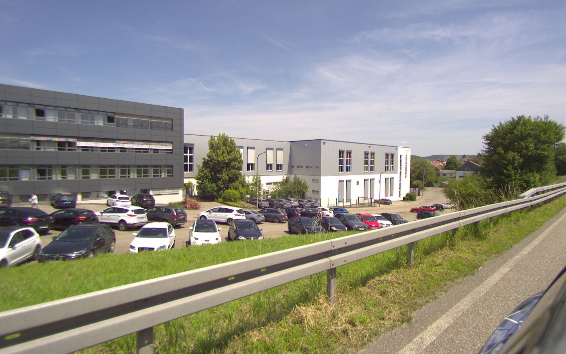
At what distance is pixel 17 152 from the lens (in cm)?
3162

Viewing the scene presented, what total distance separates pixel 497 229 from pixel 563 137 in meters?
43.8

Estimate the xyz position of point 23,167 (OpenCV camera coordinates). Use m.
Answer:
(-28.25, -0.67, 32.30)

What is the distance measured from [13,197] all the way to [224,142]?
2835cm

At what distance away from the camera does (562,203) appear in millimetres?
14650

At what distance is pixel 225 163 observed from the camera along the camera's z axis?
51.6 metres

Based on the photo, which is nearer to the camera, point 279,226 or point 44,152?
point 279,226

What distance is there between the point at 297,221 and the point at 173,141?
1052 inches

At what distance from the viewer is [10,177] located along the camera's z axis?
103 ft

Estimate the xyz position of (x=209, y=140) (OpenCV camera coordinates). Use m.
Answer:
(-12.24, -5.59, 51.29)

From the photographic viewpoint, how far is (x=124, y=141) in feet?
127

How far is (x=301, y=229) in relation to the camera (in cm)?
2247

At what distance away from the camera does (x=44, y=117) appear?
33.3 metres

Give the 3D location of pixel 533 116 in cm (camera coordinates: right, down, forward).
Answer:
(3612, -776, 4161)

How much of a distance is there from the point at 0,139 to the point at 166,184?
18187mm

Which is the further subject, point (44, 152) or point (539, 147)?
point (539, 147)

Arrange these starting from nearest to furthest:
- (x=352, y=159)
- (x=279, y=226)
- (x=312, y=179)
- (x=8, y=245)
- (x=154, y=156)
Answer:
(x=8, y=245)
(x=279, y=226)
(x=154, y=156)
(x=312, y=179)
(x=352, y=159)

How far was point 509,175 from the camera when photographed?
3845cm

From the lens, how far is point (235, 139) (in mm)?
61370

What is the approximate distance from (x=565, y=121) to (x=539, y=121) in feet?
15.1

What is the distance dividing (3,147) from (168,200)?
18730mm

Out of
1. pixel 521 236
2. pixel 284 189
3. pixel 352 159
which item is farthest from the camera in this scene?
pixel 352 159

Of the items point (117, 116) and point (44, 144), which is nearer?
point (44, 144)
